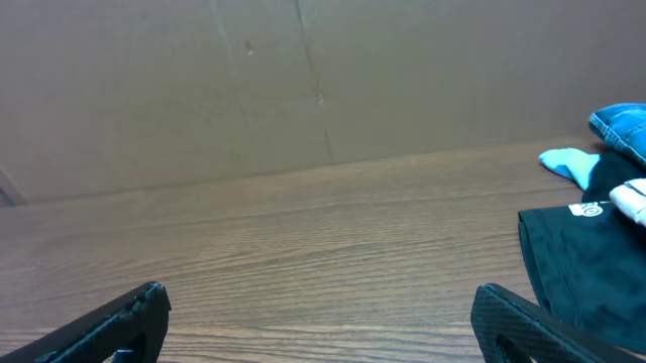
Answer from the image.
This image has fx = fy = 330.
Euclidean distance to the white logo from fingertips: 376 mm.
